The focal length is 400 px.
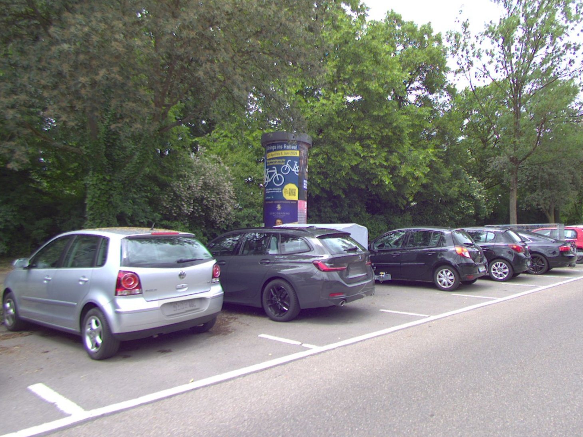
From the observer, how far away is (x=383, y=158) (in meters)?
19.5

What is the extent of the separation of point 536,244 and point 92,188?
40.9 feet

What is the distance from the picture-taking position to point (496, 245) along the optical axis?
1068 cm

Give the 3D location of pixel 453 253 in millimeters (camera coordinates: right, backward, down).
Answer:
(3733, -8976, 780)

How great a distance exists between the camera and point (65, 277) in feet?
16.3

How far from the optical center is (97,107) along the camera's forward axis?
6.88 metres

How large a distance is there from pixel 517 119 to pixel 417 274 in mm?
17722

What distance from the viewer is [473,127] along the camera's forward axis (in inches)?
1223

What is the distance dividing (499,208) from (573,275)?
74.9 feet

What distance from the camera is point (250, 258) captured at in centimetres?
662

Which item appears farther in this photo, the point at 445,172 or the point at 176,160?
the point at 445,172

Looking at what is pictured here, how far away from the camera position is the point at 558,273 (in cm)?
1172

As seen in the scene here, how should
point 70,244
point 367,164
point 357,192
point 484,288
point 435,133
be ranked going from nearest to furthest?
point 70,244
point 484,288
point 367,164
point 357,192
point 435,133

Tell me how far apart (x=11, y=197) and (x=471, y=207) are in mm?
25836

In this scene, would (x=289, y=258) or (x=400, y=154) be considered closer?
(x=289, y=258)

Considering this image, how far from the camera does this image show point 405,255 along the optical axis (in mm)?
9741

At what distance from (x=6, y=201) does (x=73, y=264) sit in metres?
10.3

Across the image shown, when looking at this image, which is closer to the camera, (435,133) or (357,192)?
(357,192)

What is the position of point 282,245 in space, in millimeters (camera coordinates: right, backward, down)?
(-137, -6465, 420)

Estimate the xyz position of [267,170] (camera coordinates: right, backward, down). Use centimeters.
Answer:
(-75, -1224, -143)

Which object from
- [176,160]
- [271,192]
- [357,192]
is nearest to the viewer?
[271,192]

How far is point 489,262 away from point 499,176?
2405 centimetres

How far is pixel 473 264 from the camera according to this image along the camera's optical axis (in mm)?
9009
